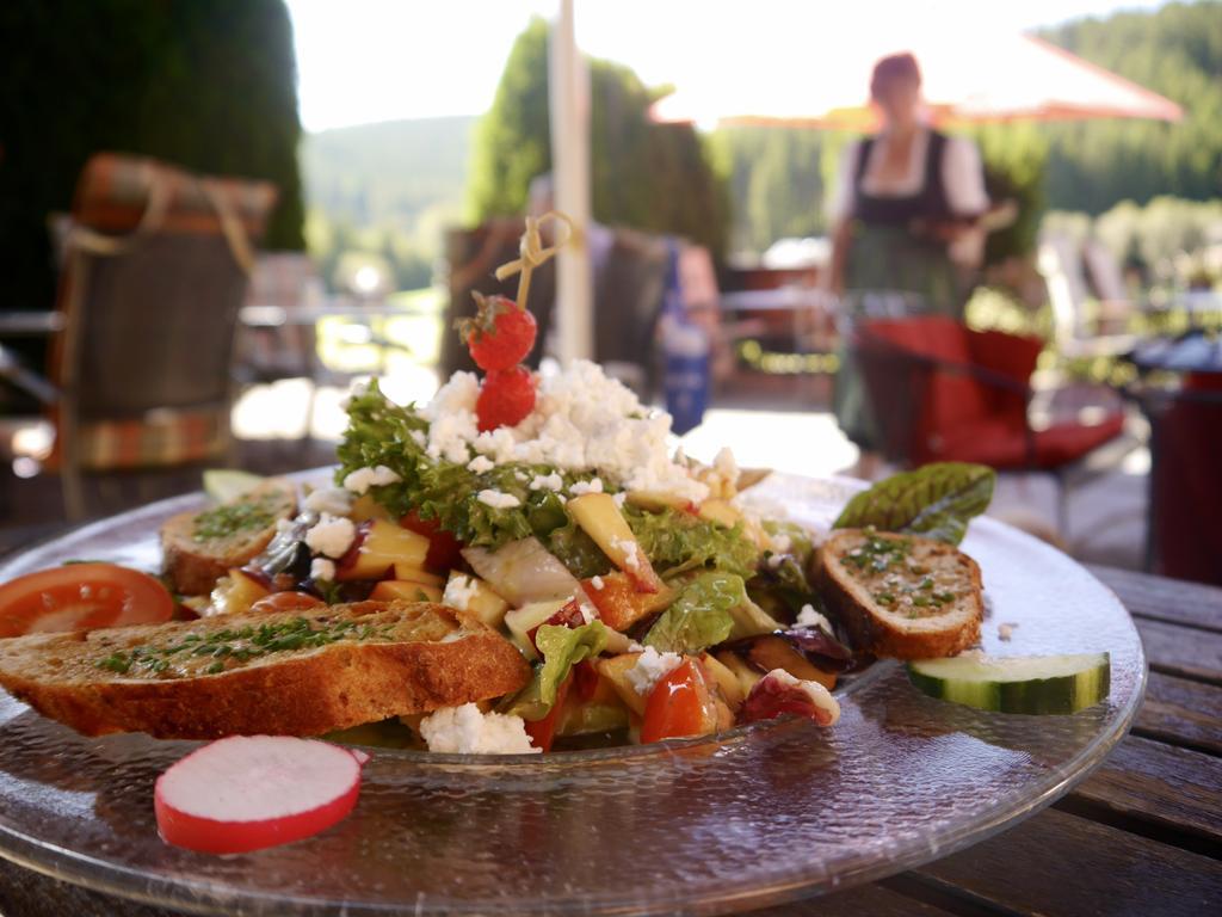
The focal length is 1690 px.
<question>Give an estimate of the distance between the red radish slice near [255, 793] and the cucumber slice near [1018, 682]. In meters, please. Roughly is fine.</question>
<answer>Estimated: 0.16 m.</answer>
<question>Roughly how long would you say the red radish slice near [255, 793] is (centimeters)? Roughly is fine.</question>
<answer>About 4 cm.</answer>
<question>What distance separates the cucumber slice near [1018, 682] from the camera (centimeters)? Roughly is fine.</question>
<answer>It's about 36 cm away.</answer>
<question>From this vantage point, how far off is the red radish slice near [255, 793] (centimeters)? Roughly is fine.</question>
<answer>Its depth is about 33 cm.</answer>
